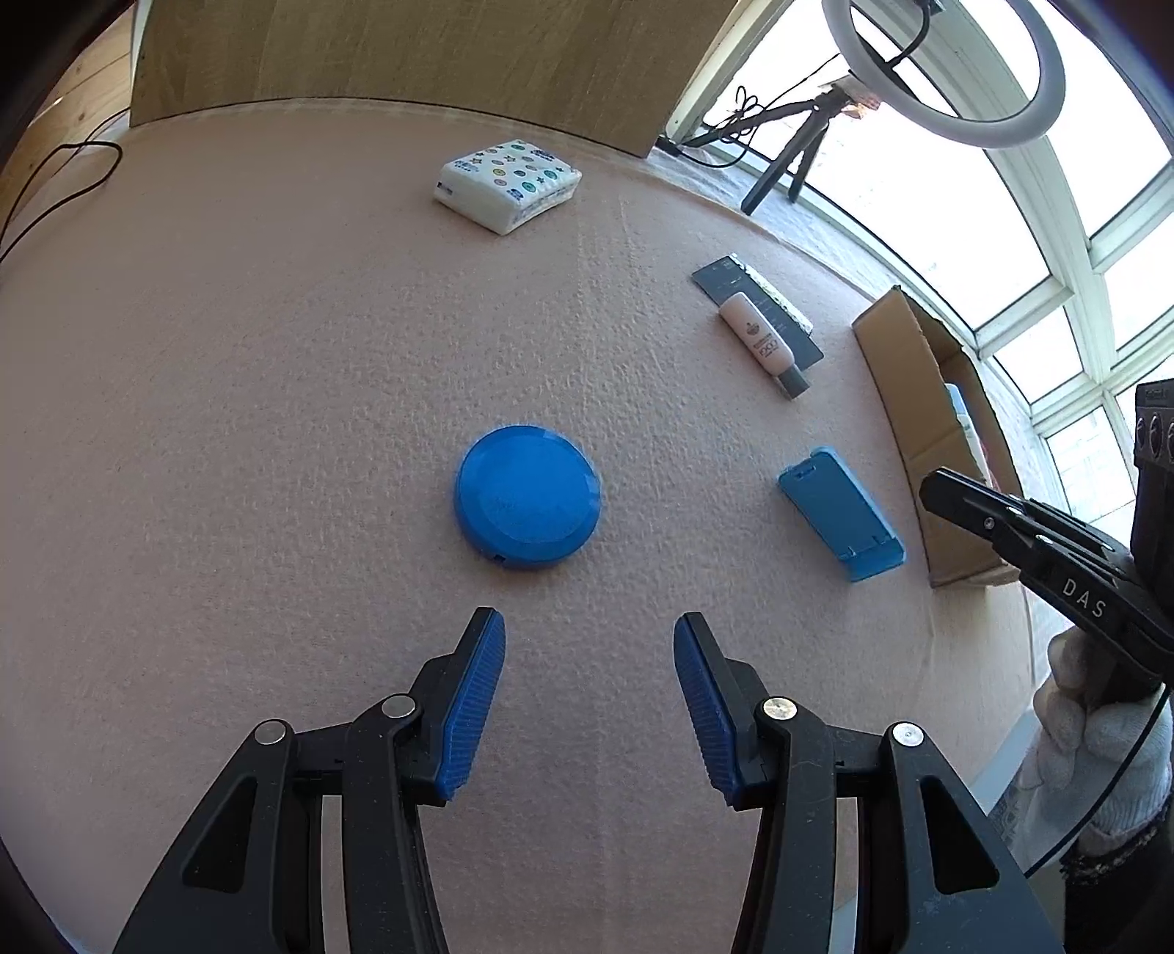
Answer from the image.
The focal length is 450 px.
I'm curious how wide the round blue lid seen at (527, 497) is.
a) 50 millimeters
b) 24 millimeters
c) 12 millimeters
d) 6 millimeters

a

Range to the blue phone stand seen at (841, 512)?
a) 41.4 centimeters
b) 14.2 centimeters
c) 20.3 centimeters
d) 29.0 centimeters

c

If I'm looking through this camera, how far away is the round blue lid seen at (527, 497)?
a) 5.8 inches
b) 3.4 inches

a

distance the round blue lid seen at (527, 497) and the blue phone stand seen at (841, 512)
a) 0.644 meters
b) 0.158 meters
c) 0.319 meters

b

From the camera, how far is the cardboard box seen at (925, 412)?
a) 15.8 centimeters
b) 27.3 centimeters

b

